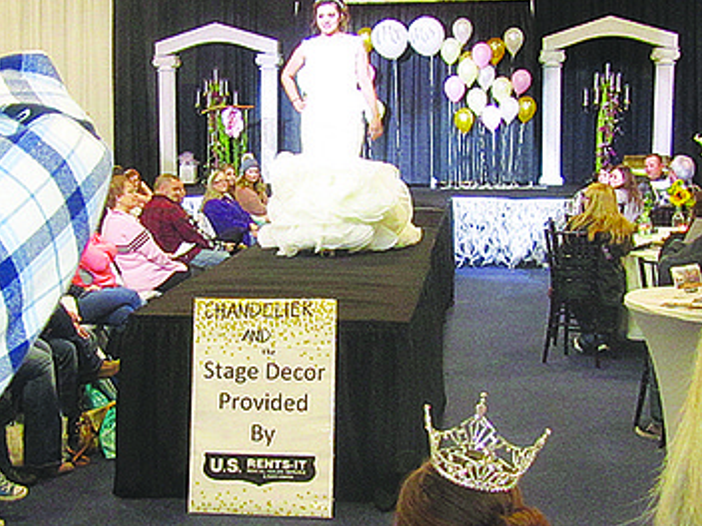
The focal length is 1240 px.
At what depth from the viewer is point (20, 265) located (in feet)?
2.41

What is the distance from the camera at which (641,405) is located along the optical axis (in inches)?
221

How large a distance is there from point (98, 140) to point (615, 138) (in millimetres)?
13461

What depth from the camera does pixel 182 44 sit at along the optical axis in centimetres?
1353

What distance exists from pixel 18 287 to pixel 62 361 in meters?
4.16

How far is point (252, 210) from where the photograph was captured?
9.37 m

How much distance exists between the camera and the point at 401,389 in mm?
4186

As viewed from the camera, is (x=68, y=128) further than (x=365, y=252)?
No

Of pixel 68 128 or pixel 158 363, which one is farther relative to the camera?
pixel 158 363

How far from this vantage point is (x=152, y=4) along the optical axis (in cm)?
1358

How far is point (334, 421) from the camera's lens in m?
4.17

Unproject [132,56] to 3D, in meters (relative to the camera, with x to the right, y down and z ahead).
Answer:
(-2.43, -2.30, 13.68)

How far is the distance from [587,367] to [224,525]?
3.53 meters

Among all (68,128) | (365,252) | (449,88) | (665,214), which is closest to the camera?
(68,128)

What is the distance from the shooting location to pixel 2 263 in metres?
0.72

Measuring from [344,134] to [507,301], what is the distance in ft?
8.42

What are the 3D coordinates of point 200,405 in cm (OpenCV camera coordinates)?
(-51, 48, 416)

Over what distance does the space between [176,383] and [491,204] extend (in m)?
8.59

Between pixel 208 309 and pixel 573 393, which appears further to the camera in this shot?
pixel 573 393

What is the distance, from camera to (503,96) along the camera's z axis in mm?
13702

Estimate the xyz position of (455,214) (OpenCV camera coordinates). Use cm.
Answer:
(105, -49, 1271)

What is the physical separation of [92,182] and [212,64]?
1340 centimetres

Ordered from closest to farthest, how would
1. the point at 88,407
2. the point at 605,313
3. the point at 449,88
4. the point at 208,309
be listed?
the point at 208,309
the point at 88,407
the point at 605,313
the point at 449,88
